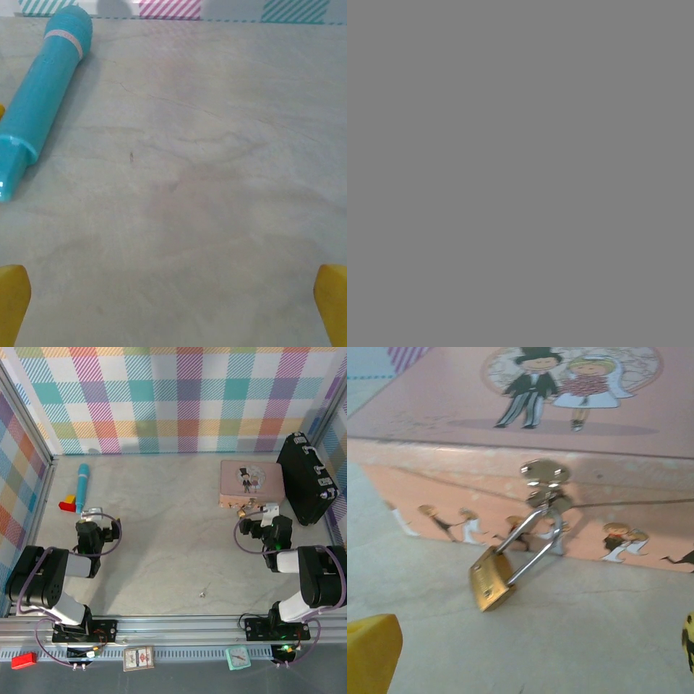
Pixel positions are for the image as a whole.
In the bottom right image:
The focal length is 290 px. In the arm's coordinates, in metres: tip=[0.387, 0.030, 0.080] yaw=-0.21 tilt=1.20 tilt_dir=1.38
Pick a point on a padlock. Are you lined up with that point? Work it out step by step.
Padlock: at (491, 578)
Spot straight below the gripper: (549, 681)
Gap right in the image ≈ -0.030 m
Gap up in the image ≈ 0.048 m
Image right, in the arm's axes = (cos(yaw), sin(yaw)) = (cos(-0.21), sin(-0.21)) = (0.978, -0.208)
Image up, in the arm's axes = (-sin(yaw), cos(yaw)) = (0.208, 0.978)
Move = gap right × image right + gap up × image up = -0.030 × (0.978, -0.208) + 0.048 × (0.208, 0.978) = (-0.019, 0.053) m
Goal = tip + move = (0.387, 0.030) + (-0.019, 0.053) = (0.368, 0.083) m
Length of the move = √((-0.019)² + 0.053²) = 0.056 m
Lined up (within 0.02 m)? 0.056 ≥ 0.02, so no
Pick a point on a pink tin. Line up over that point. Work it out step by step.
Pink tin: at (656, 426)
Spot straight below the gripper: (549, 681)
Gap right in the image ≈ 0.056 m
Gap up in the image ≈ 0.086 m
Image right, in the arm's axes = (cos(yaw), sin(yaw)) = (cos(-0.21), sin(-0.21)) = (0.978, -0.208)
Image up, in the arm's axes = (-sin(yaw), cos(yaw)) = (0.208, 0.978)
Move = gap right × image right + gap up × image up = 0.056 × (0.978, -0.208) + 0.086 × (0.208, 0.978) = (0.073, 0.072) m
Goal = tip + move = (0.387, 0.030) + (0.073, 0.072) = (0.460, 0.102) m
Length of the move = √(0.073² + 0.072²) = 0.103 m
Lined up already (within 0.02 m)? 0.103 ≥ 0.02, so no
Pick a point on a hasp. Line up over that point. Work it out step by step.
Hasp: at (543, 477)
Spot straight below the gripper: (549, 681)
Gap right in the image ≈ 0.003 m
Gap up in the image ≈ 0.071 m
Image right, in the arm's axes = (cos(yaw), sin(yaw)) = (cos(-0.21), sin(-0.21)) = (0.978, -0.208)
Image up, in the arm's axes = (-sin(yaw), cos(yaw)) = (0.208, 0.978)
Move = gap right × image right + gap up × image up = 0.003 × (0.978, -0.208) + 0.071 × (0.208, 0.978) = (0.018, 0.069) m
Goal = tip + move = (0.387, 0.030) + (0.018, 0.069) = (0.405, 0.099) m
Length of the move = √(0.018² + 0.069²) = 0.071 m
Lined up already (within 0.02 m)? 0.071 ≥ 0.02, so no
